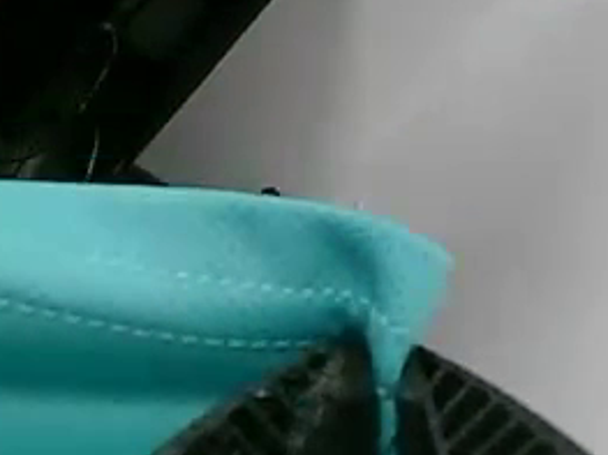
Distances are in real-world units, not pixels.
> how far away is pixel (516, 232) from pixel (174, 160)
28.8 inches
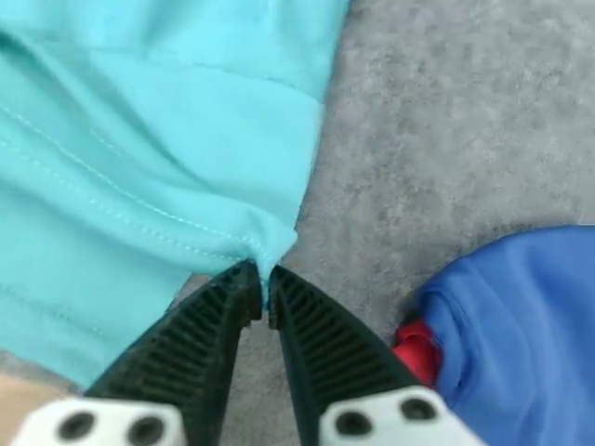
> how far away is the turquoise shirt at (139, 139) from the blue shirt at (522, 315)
7.1 inches
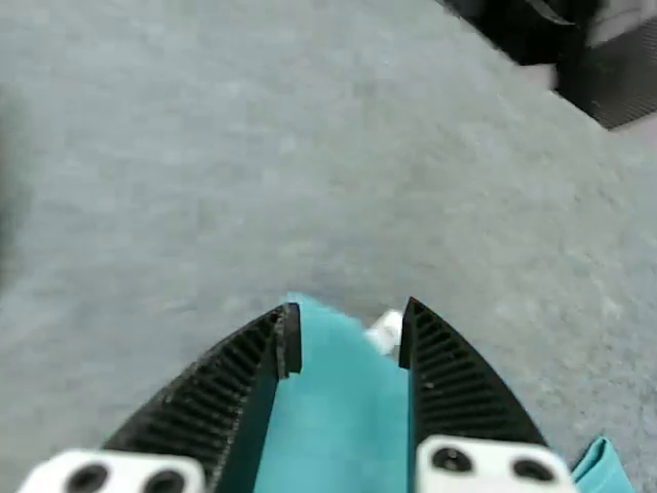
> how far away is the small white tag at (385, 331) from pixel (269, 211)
2.6 inches
